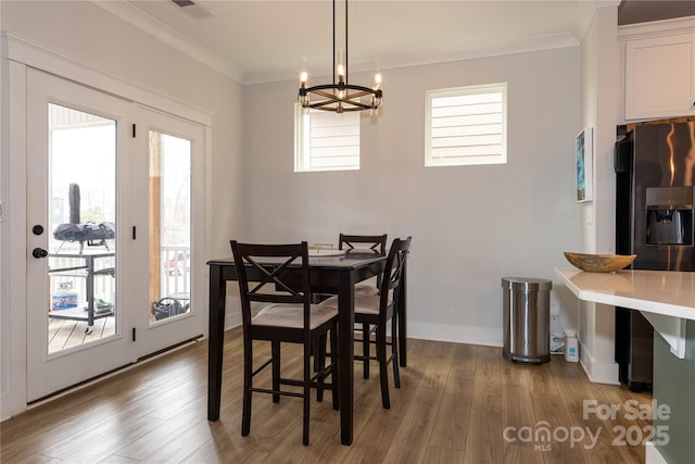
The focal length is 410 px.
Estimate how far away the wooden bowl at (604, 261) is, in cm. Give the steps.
Opposite edges: (563, 254), (636, 257)
True size ~ 32.3 cm
Size in pixels = sqrt((636 - 563)**2 + (257 - 254)**2) = 73 px
Depth = focal length * true size / size in pixels = 410 * 32.3 / 73 = 181.4 cm
